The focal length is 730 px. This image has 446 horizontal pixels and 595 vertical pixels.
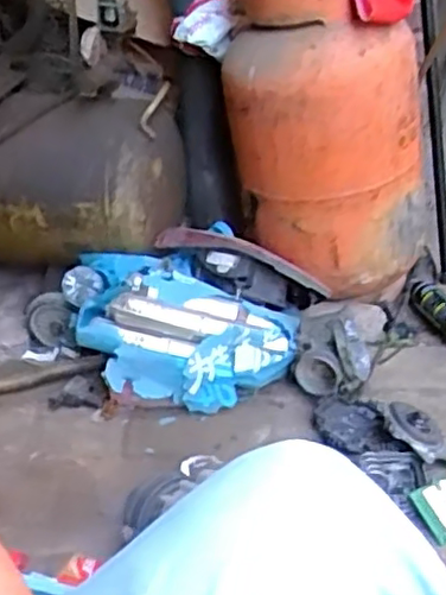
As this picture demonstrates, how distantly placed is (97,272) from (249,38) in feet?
1.42

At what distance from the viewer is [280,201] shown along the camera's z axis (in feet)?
3.85

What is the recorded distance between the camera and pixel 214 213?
1.48m

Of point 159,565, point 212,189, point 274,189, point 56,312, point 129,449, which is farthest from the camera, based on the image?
point 212,189

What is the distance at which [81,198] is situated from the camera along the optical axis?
46.30 inches

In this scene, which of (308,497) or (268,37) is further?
(268,37)

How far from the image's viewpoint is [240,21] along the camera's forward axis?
120.0 cm

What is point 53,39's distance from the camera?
138.6 centimetres

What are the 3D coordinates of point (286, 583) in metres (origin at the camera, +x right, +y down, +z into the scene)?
(0.029, 0.133, 0.335)

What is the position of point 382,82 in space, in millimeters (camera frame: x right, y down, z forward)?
(224, -302, 1039)

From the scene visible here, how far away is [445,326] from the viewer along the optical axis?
3.867ft

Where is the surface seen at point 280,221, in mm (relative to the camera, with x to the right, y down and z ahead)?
(94, -124, 1201)

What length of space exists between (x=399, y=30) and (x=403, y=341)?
18.88 inches

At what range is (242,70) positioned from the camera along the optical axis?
3.592 ft

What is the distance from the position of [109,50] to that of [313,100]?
1.223 ft

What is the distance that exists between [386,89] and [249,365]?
17.28 inches

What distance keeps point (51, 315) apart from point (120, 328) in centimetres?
24.9

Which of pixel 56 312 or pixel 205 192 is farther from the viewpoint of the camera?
pixel 205 192

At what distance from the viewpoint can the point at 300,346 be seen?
1.08 meters

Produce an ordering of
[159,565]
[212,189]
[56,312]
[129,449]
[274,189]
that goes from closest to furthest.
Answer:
[159,565] < [129,449] < [274,189] < [56,312] < [212,189]

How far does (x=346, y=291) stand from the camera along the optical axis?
124.1 centimetres

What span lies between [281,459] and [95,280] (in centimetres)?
83.1

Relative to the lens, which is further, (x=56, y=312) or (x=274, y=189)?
(x=56, y=312)
